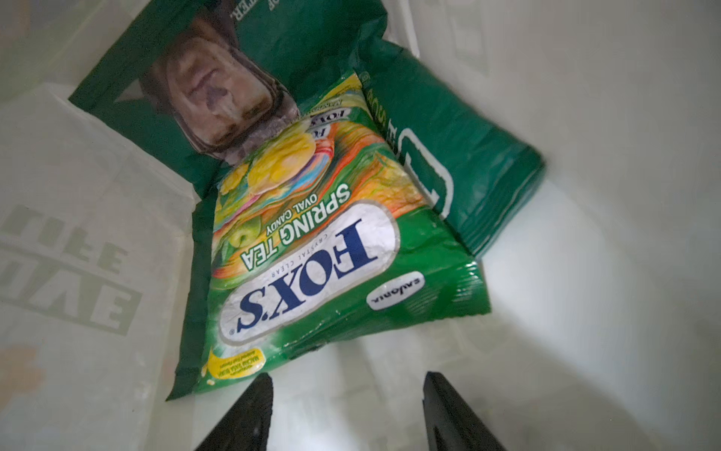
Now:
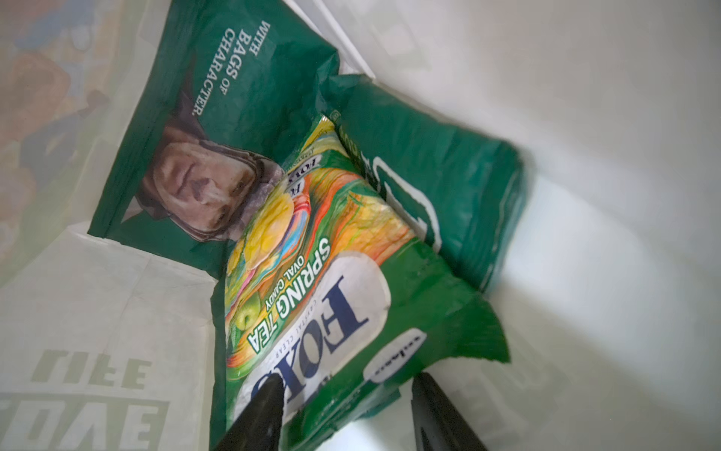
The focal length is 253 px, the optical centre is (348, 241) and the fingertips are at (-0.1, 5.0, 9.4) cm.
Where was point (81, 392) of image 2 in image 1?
[55, 257]
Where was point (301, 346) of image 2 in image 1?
[303, 270]
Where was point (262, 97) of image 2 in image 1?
[306, 29]
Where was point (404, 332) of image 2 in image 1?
[407, 273]
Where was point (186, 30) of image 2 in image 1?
out of view
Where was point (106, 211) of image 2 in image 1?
[98, 83]
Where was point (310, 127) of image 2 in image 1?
[338, 79]
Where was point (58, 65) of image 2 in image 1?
out of view
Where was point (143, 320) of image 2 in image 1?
[122, 209]
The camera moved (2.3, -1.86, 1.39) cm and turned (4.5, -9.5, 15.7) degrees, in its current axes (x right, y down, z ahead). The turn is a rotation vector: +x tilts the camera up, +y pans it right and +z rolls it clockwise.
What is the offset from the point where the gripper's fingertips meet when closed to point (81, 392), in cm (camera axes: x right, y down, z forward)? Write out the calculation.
Match in image 1: (55, 257)
Lens distortion: small
Corrected for the turn = (55, 257) rotated by (-4.5, 9.5, -15.7) degrees = (149, 336)
Parallax in x = 149 - 81 = 68 px
Pixels from centre = 149 - 348 = -199 px
Depth = (focal length × move right - pixels from centre × move ahead) / parallax = (253 × 2.3 - (-199) × 1.39) / 68 = (581.9 - (-276.61)) / 68 = 858.51 / 68 = 12.6 cm
Right of the camera ≈ -13.4 cm
Down from the camera ≈ 7.0 cm
Offset = (right, down, depth) - fingertips = (-13.4, 7.0, 12.6) - (-0.1, 5.0, 9.4) = (-13.3, 2.0, 3.2) cm
Would the fingertips close on that exact spot? no
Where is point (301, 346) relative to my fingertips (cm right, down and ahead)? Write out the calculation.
Match in image 1: (303, 270)
Lens distortion: small, but non-square pixels can throw off triangulation
Depth ≈ 10.3 cm
Right of the camera ≈ -1.9 cm
Down from the camera ≈ 3.9 cm
Offset = (right, down, depth) - fingertips = (-1.9, 3.9, 10.3) - (-0.1, 5.0, 9.4) = (-1.8, -1.1, 0.9) cm
Would the fingertips close on that exact spot? maybe
